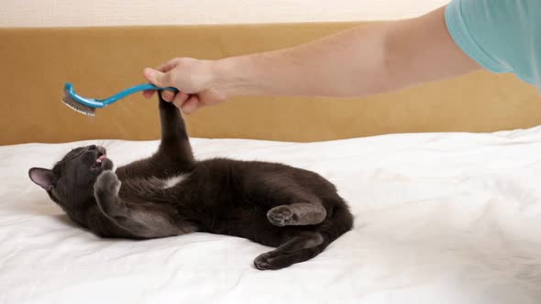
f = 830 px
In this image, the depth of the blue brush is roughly 44.4 in.
